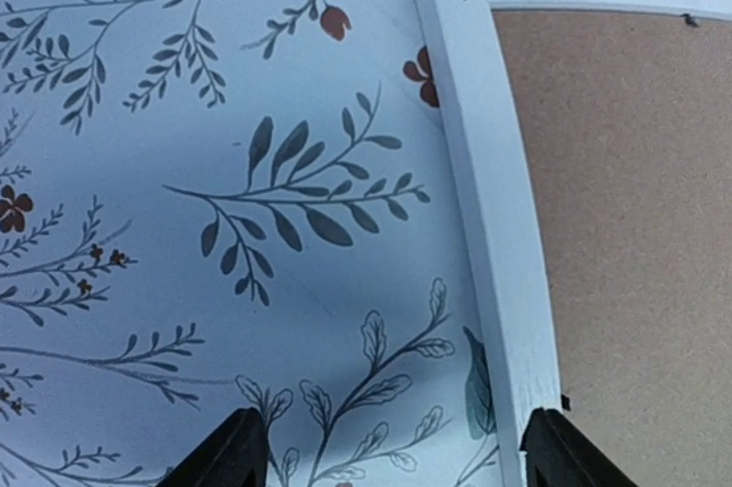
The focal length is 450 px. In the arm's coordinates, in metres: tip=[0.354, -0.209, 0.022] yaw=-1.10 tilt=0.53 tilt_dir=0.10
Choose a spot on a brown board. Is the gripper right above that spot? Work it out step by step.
Brown board: pixel (673, 132)
Where the gripper would land: (379, 400)
Error right in the image: about 0.099 m
Error up in the image: about 0.079 m
Image right, in the arm's axes = (cos(yaw), sin(yaw)) = (cos(-1.10), sin(-1.10)) = (0.454, -0.891)
Image up, in the arm's axes = (-sin(yaw), cos(yaw)) = (0.891, 0.454)
Move = error right * image right + error up * image up = 0.099 * (0.454, -0.891) + 0.079 * (0.891, 0.454) = (0.115, -0.052) m
New position = tip + move = (0.354, -0.209) + (0.115, -0.052) = (0.469, -0.261) m
Distance to move = sqrt(0.115^2 + (-0.052)^2) = 0.126 m
Lined up (within 0.02 m)? 0.126 >= 0.02, so no
